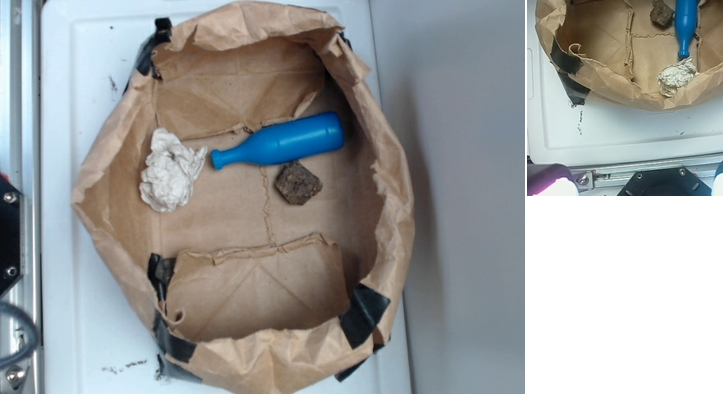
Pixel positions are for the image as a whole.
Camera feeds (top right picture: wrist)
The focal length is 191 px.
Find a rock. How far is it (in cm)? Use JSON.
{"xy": [661, 12], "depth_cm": 27.3}
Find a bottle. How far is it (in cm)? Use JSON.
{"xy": [685, 15], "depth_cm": 26.4}
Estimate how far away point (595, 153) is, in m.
0.278
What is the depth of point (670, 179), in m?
0.249
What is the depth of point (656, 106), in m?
0.161
